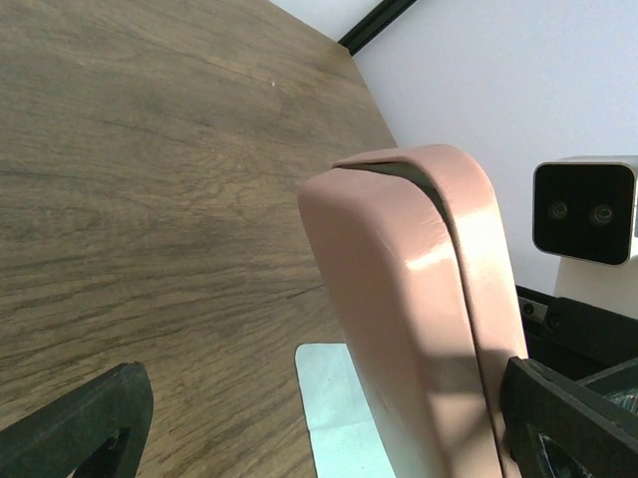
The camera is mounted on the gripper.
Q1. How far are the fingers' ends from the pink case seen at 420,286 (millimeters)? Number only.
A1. 36

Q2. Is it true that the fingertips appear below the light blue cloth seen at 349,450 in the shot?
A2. no

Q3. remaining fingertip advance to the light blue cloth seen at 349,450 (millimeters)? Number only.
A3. 117

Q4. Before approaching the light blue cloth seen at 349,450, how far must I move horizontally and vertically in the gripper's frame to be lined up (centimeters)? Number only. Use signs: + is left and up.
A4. -1.8, -17.9

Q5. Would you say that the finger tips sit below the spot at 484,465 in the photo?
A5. no

